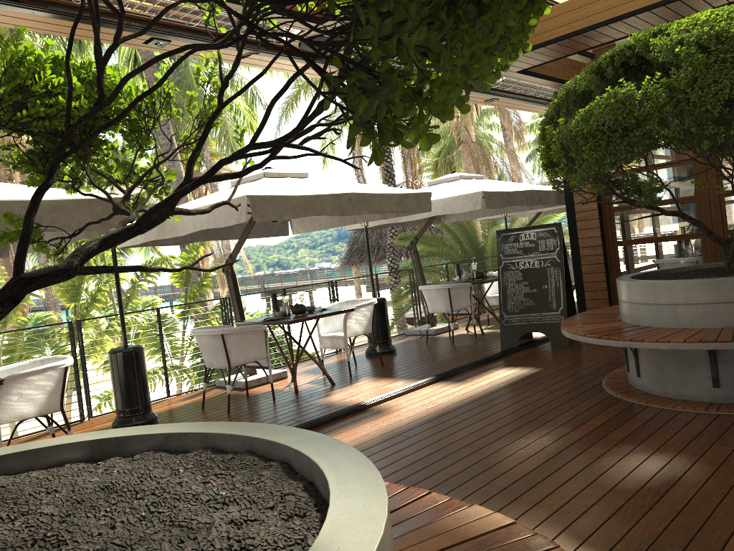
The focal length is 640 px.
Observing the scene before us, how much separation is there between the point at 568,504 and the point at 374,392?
10.0ft

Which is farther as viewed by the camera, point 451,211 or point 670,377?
point 451,211

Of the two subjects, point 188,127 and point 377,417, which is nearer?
point 377,417

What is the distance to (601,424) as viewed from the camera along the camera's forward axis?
4.17 m

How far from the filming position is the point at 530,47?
111 centimetres

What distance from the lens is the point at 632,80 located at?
16.1ft

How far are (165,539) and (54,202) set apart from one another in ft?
11.0

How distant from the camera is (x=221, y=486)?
1393mm

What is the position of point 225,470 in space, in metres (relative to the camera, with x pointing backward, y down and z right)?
(-1.55, 0.51, -0.35)

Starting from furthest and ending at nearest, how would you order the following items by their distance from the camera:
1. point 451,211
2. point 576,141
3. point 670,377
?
point 451,211
point 670,377
point 576,141

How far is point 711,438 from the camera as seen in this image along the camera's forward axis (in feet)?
12.0

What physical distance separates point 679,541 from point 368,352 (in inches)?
223

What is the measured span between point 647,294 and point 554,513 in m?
2.23

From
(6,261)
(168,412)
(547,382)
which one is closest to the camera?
(547,382)

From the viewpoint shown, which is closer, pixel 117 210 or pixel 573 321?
pixel 117 210

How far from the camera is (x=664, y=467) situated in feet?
10.9

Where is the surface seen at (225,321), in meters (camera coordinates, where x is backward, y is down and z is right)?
(-7.48, 0.68, -1.67)

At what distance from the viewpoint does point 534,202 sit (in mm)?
8335

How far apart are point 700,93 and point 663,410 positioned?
6.83ft

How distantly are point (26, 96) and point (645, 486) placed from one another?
3.14 metres

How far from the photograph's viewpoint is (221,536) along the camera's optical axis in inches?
43.9

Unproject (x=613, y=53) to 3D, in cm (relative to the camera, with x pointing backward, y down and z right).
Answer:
(-460, -152, 179)

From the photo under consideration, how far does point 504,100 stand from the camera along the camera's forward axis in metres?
7.83
